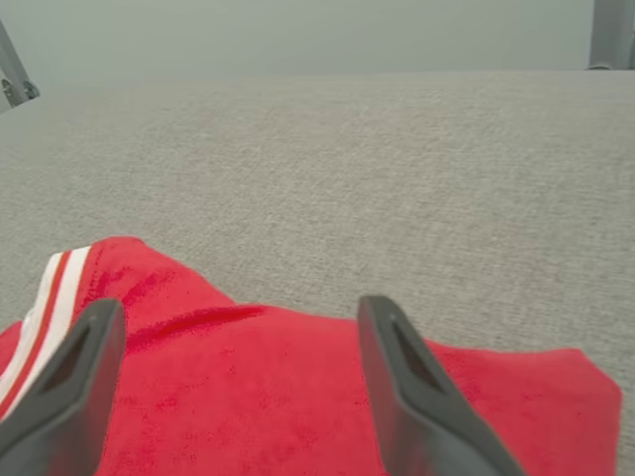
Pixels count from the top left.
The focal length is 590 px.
Query: Tell me the distance between the camera and the spot at pixel <401, 238>.
Result: 10.5 inches
Query: How far is the spot at pixel <413, 391> from where the picture was taken?
Result: 3.4 inches
Query: What's nearer the camera in this picture, the spot at pixel <18, 329> or the spot at pixel <306, 184>?
Result: The spot at pixel <18, 329>
Query: the spot at pixel <517, 2> or the spot at pixel <589, 224> nearer to camera
Result: The spot at pixel <589, 224>
Query: Distance of the spot at pixel <579, 263> from the lens?
Result: 9.3 inches
Query: how far is the spot at pixel <18, 329> from the spot at pixel <579, 263> in real life
Result: 8.8 inches
Query: Find the distance between the spot at pixel <413, 391> and the spot at pixel <517, 2>.
Result: 26.3 inches
Query: What's the straight distance from the spot at pixel <589, 224> over to the spot at pixel <401, 238>?
Result: 2.8 inches
